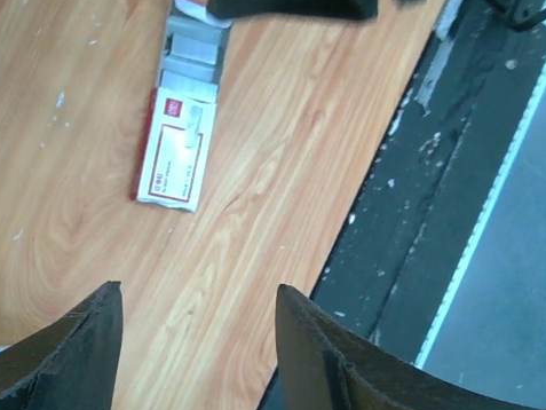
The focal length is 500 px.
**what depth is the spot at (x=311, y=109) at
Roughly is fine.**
Approx. 35 cm.

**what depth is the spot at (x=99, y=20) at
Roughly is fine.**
Approx. 28 cm.

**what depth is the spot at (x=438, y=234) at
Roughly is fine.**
Approx. 42 cm.

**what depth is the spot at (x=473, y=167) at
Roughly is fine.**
Approx. 43 cm.

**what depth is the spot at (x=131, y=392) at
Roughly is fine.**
Approx. 30 cm.

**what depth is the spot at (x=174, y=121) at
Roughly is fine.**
Approx. 29 cm.

